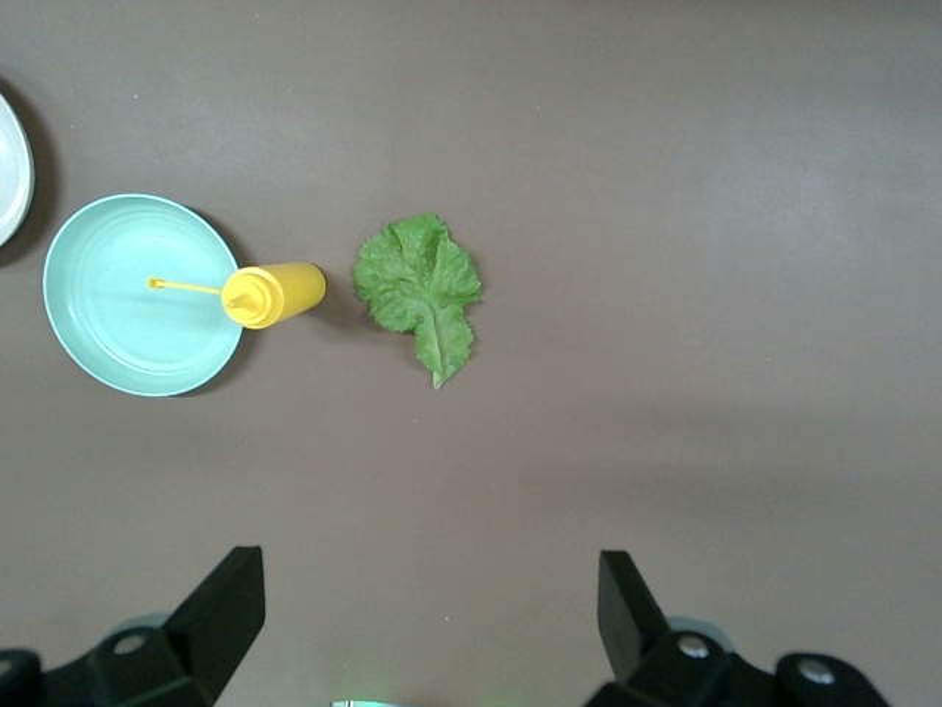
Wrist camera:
remaining stroke from the gripper tips to the green lettuce leaf @ (418,289) (cm): 41.0
lateral and vertical fingertip move to the green lettuce leaf @ (418,289) (cm; count right and down as positive): [-4.1, -7.9]
